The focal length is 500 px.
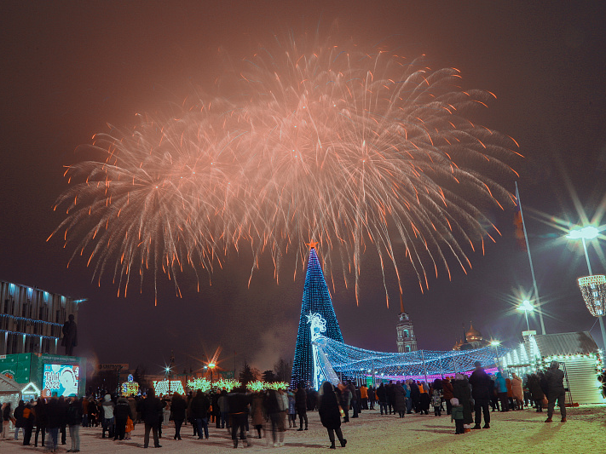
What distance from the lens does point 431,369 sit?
38.8 meters

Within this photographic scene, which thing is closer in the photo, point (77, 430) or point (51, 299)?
point (77, 430)

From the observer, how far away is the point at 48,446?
13.5m

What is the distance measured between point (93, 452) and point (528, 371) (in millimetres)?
19150

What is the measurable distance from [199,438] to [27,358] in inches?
708

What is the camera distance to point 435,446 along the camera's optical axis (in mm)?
9442

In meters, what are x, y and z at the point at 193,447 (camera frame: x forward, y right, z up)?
(12.40, -2.70, -5.47)

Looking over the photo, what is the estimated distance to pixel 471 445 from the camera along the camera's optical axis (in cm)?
925

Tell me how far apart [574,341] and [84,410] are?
71.0 ft

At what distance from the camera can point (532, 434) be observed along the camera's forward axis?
1064cm

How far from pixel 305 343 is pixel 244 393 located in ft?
94.6

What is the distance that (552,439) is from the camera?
31.7ft

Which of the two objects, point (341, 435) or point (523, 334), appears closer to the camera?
point (341, 435)

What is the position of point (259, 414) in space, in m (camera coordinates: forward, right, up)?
(13.55, -1.17, -5.06)

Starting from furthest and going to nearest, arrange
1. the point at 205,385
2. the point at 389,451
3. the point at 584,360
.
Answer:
the point at 205,385 → the point at 584,360 → the point at 389,451

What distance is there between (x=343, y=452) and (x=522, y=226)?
23.7m

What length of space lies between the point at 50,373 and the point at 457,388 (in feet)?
81.4

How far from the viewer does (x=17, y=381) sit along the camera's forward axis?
2778 cm

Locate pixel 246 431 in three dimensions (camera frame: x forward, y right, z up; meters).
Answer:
(12.62, -1.42, -5.14)

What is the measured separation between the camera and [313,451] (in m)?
9.96

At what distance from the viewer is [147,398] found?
1260cm

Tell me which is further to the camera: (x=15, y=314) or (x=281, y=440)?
(x=15, y=314)

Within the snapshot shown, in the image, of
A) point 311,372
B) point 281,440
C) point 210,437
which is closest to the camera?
point 281,440
